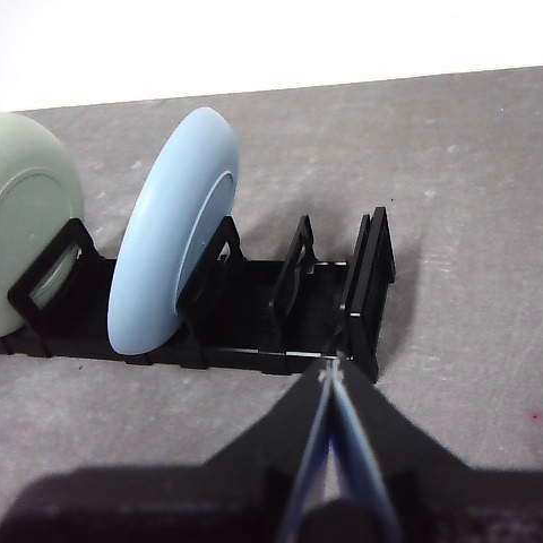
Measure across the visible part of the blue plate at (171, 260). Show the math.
Real size ≈ 18.0 cm
Edge pixels: (119, 352), (222, 118)
Apparent size = √((222 − 119)² + (352 − 118)²) = 256 px
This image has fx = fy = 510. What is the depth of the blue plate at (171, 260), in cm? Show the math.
Distance = focal length × real size ÷ apparent size = 510 × 18.0 ÷ 256 = 35.9 cm
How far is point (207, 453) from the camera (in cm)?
37.0
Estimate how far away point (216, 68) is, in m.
0.799
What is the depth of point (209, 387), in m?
0.411
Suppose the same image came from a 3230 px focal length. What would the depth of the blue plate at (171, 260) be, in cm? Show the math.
Distance = focal length × real size ÷ apparent size = 3230 × 18.0 ÷ 256 = 227.1 cm
